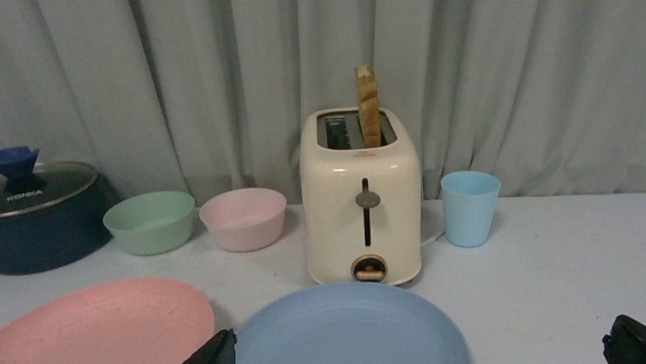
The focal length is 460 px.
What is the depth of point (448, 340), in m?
0.439
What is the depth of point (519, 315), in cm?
50.0
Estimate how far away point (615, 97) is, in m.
0.644
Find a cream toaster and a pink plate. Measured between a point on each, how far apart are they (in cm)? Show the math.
Cream toaster: at (361, 192), depth: about 46.1 cm
Pink plate: at (82, 356), depth: about 45.5 cm
Offset across the image: about 32.6 cm
Depth offset = 46.1 - 45.5 = 0.6 cm
Total distance = sqrt(offset across the image^2 + depth offset^2) = sqrt(32.6^2 + 0.6^2) = 32.6 cm
